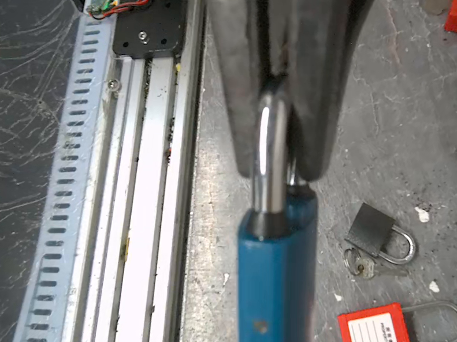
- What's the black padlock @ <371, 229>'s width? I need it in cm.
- 3.1 cm
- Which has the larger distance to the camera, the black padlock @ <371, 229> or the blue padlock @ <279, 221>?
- The black padlock
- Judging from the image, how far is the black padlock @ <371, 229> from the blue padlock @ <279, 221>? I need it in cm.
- 23.9 cm
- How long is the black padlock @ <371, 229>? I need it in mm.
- 53 mm
